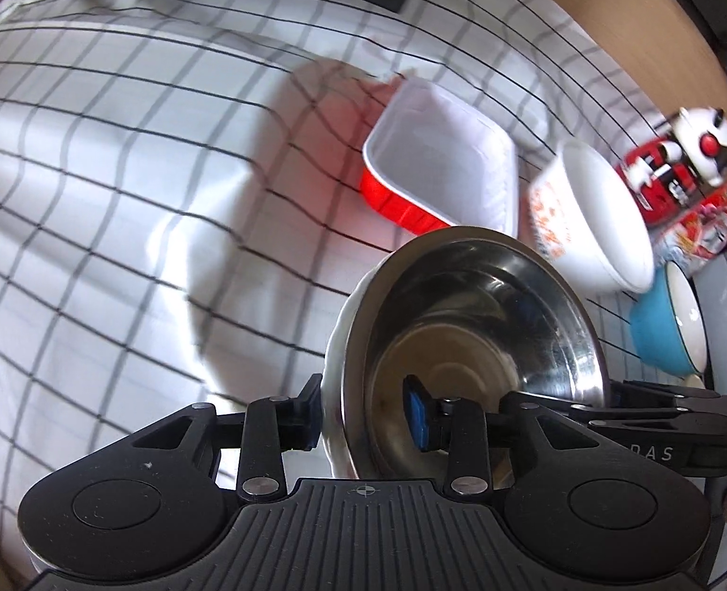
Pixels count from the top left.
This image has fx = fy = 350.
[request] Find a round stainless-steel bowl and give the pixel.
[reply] (x=481, y=317)
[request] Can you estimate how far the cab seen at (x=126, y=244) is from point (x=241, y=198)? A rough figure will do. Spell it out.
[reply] No cab in this image
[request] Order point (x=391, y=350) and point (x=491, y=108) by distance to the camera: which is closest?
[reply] Point (x=391, y=350)
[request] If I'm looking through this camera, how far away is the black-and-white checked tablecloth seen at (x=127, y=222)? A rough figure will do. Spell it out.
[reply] One hundred sixty-six millimetres
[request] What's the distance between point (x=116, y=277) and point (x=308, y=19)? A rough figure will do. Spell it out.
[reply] Two hundred ninety-seven millimetres
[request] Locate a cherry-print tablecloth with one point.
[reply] Not in this picture
